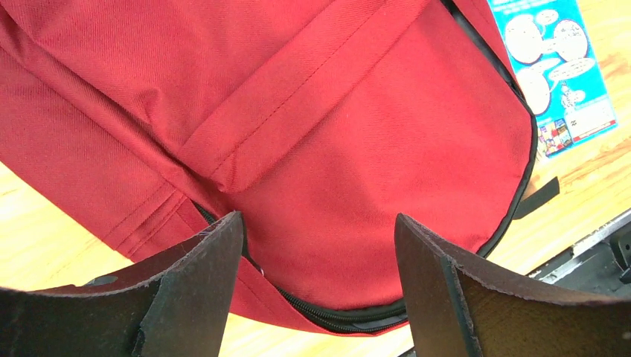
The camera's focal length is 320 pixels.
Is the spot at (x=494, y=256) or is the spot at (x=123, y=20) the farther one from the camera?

spot at (x=494, y=256)

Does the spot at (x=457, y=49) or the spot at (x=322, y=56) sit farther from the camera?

spot at (x=457, y=49)

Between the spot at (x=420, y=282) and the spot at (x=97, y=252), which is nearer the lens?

spot at (x=420, y=282)

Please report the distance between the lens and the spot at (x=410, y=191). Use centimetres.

25.5

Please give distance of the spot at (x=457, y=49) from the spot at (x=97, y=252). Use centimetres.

32.9

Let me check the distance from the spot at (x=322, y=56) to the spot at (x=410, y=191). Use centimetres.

12.2

